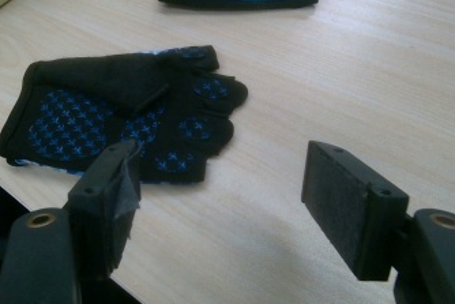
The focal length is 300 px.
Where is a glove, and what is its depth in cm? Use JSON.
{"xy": [147, 97], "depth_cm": 15.5}
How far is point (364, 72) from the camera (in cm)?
16.7
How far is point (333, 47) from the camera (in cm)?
18.0
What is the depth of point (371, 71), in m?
0.167
